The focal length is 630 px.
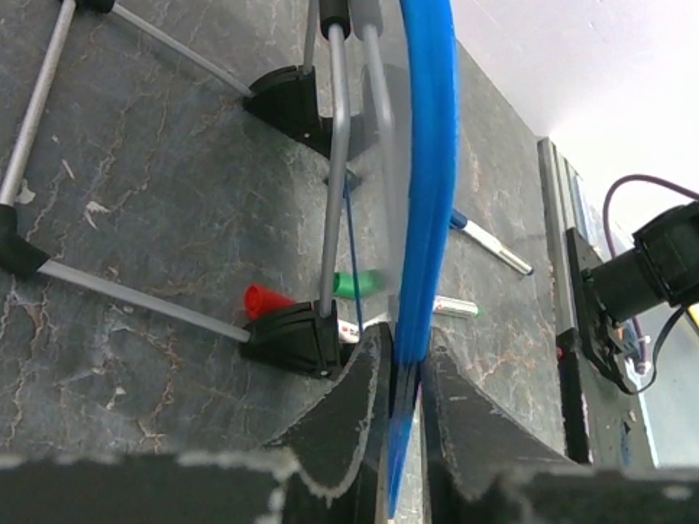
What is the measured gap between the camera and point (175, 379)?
234mm

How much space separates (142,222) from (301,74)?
13.0cm

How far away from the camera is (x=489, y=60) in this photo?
80.0 centimetres

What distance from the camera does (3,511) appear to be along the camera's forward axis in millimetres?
36

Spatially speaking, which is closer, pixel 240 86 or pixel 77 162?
pixel 77 162

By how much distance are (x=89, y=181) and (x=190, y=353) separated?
2.98 inches

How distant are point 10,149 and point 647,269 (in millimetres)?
531

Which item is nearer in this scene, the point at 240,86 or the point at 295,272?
the point at 295,272

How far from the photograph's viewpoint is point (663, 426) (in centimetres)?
61.1

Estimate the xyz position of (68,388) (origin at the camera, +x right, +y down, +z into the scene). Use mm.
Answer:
(-86, 39, 204)

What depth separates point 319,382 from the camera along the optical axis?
285 millimetres

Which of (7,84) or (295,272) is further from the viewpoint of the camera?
(295,272)

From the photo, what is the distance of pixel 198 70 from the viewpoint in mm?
334

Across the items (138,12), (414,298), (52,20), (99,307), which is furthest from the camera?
(138,12)

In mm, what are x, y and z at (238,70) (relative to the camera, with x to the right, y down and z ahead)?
(-62, -108, 360)

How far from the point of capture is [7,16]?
0.260 metres

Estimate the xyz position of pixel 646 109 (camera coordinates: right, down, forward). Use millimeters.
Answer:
(401, -207, 806)

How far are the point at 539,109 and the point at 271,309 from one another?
670 mm

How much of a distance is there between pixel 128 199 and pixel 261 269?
6.6cm

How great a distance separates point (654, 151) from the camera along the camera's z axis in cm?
84.3

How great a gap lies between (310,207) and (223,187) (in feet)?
0.192

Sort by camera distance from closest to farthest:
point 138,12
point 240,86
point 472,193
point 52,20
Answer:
point 52,20
point 138,12
point 240,86
point 472,193

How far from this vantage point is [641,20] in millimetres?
735
